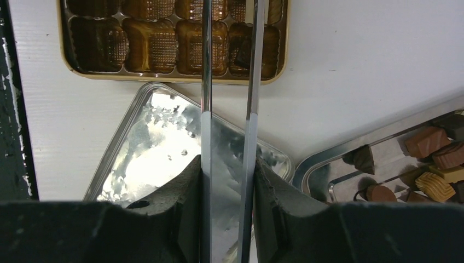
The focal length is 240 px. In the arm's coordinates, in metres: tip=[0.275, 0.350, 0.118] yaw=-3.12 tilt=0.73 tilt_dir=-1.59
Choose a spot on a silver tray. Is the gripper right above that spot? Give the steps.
Silver tray: pixel (328, 178)
Where the gripper would land: (225, 132)
Gap right in the image ≈ 0.116 m
Gap up in the image ≈ -0.053 m
Image right, in the arm's axes = (cos(yaw), sin(yaw)) = (cos(-3.12), sin(-3.12)) = (-1.000, -0.022)
Image up, in the arm's axes = (-sin(yaw), cos(yaw)) = (0.022, -1.000)
Move = gap right × image right + gap up × image up = 0.116 × (-1.000, -0.022) + (-0.053) × (0.022, -1.000) = (-0.117, 0.050) m
Target = tip + move = (0.275, 0.350) + (-0.117, 0.050) = (0.158, 0.400) m
Distance to move = √((-0.117)² + 0.050²) = 0.127 m
Lined up (within 0.02 m)? 0.127 ≥ 0.02, so no
